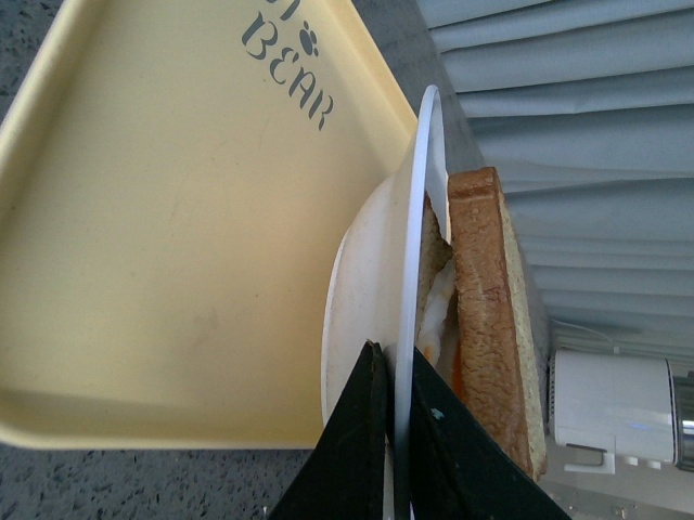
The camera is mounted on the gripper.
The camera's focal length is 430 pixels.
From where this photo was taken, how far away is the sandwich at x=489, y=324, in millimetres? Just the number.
119

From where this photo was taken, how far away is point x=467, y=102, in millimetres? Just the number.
466

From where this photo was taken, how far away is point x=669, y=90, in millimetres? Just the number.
391

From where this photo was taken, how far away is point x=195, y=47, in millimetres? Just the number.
151

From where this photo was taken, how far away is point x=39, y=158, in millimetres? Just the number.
104

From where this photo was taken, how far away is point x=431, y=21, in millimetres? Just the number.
374

